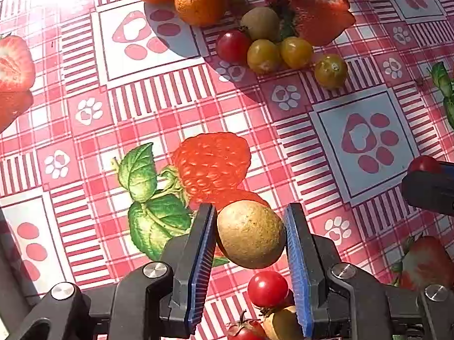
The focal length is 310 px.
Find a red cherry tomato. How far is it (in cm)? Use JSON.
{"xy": [232, 45], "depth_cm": 18.5}
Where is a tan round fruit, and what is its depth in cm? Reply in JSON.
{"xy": [251, 234], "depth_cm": 10.6}
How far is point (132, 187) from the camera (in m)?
0.169
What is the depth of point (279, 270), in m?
0.169
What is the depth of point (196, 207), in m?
0.172
